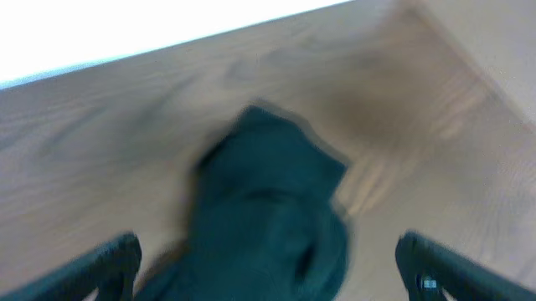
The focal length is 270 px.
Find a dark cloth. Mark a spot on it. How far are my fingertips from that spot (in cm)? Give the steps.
Where the fingertips would meet: at (267, 247), depth ≈ 9.5 cm
Dark cloth: at (266, 253), depth ≈ 26.6 cm
Forward = object depth - fingertip depth = 26.6 - 9.5 = 17.1 cm
Right of the fingertips ≈ -0.3 cm
Down from the fingertips ≈ 6.7 cm
Total distance = √(forward² + right² + down²) = √(17.1² + (-0.3)² + 6.7²) = 18.4 cm
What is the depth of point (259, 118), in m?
0.37
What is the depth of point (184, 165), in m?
0.33
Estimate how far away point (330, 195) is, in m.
0.35
